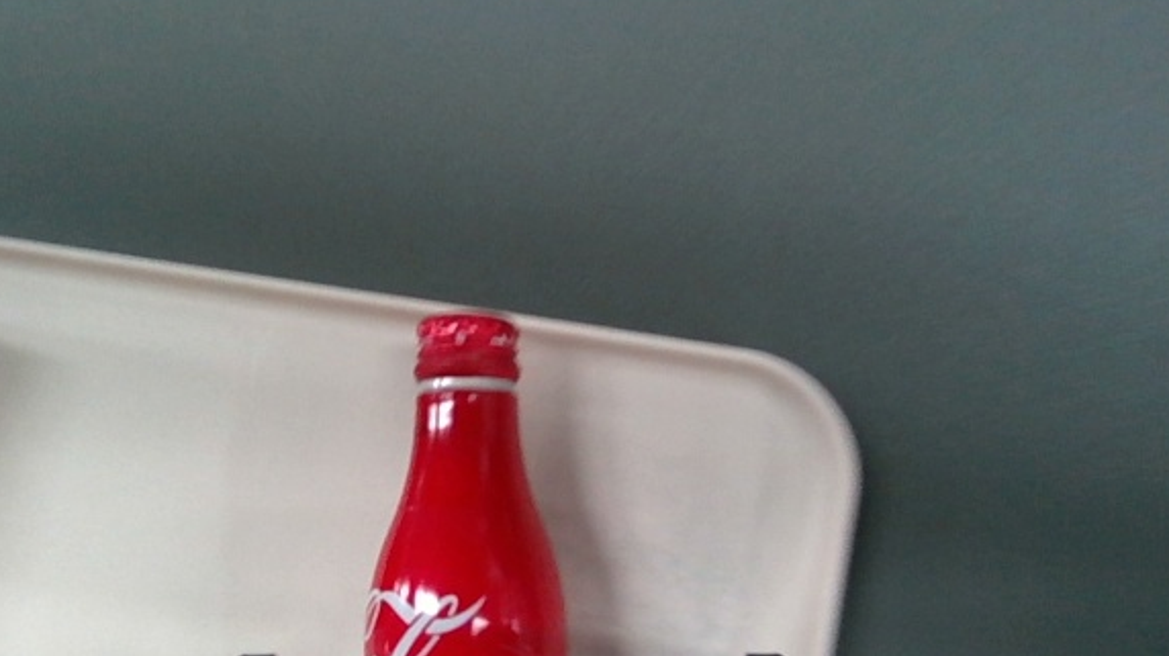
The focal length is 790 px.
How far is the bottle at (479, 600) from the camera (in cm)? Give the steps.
Actual size ≈ 4.8 cm
Edge pixels: (370, 600), (560, 600)
Apparent size = 560 - 370 = 190 px
Depth = focal length × actual size / apparent size = 790 × 4.8 / 190 = 20.0 cm
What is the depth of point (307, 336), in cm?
26.2
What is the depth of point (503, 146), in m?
0.26
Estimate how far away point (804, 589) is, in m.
0.22
